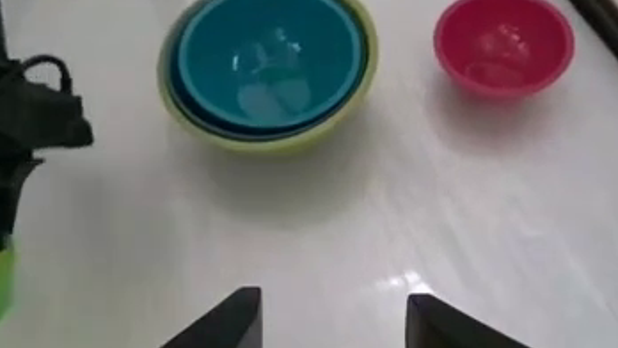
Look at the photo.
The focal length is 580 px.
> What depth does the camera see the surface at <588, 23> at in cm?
54.6 centimetres
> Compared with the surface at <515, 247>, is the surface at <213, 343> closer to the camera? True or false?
true
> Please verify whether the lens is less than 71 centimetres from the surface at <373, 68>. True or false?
true
